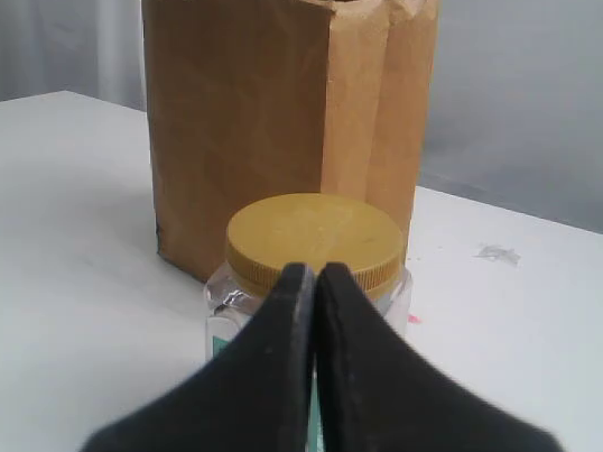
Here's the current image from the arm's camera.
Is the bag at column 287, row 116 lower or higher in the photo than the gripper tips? higher
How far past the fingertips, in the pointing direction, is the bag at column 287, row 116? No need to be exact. 11 inches
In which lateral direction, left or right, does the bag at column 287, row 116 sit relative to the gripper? left
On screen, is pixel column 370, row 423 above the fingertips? no
